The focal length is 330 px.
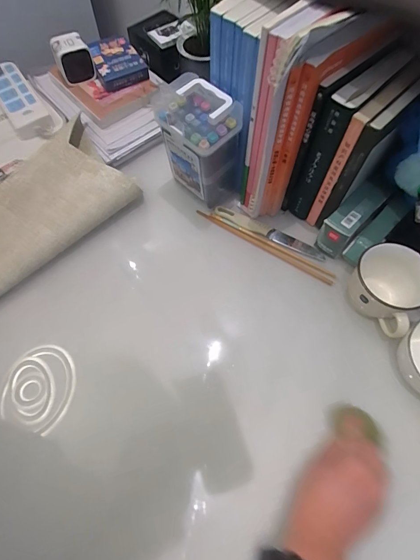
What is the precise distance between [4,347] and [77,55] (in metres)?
0.571

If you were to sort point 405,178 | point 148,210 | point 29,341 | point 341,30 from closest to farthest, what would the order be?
point 341,30 < point 405,178 < point 29,341 < point 148,210

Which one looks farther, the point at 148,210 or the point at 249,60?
the point at 148,210

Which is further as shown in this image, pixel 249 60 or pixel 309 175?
pixel 309 175

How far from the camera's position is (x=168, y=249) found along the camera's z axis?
1.926 feet

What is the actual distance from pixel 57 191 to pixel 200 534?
0.552 meters

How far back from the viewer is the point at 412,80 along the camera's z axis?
1.396 feet

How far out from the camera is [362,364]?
499mm

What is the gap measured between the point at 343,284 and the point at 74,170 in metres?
0.500

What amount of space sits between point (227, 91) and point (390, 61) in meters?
0.211

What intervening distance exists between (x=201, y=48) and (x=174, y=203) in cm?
32.3

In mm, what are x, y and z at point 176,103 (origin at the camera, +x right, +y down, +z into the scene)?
(-51, -263, 488)

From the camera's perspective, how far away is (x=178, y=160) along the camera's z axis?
1.782 ft

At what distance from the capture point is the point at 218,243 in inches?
23.07

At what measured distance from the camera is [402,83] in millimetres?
421

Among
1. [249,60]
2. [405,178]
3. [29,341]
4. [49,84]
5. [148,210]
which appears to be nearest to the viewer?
[249,60]

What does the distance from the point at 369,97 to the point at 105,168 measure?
0.409 metres

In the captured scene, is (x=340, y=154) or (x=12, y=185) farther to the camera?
(x=12, y=185)

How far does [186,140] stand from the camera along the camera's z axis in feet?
1.525

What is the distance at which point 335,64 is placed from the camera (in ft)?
1.288

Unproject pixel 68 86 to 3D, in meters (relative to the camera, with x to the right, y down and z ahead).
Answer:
(-0.297, -0.404, 0.679)

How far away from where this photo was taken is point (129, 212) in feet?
1.947

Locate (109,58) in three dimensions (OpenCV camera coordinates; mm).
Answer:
(-206, -451, 664)
